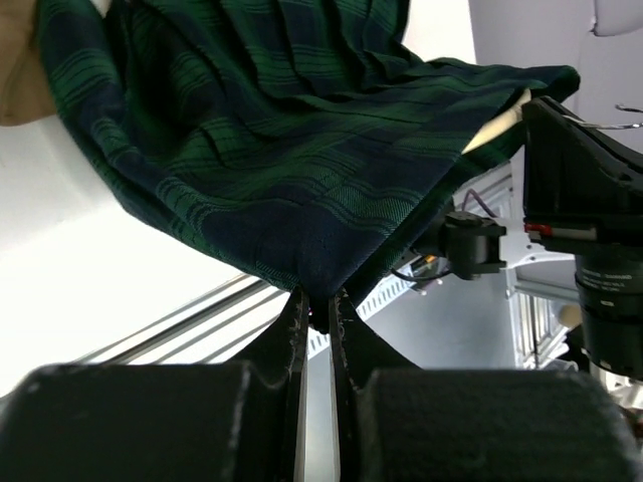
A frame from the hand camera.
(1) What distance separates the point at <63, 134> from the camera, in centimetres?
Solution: 34.0 centimetres
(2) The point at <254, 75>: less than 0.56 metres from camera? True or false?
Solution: true
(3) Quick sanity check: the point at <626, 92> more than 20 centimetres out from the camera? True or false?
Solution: true
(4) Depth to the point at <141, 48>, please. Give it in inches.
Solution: 12.8 inches
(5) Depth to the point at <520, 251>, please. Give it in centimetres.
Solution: 50.5 centimetres
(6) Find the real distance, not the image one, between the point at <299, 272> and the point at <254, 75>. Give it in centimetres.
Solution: 27.6 centimetres
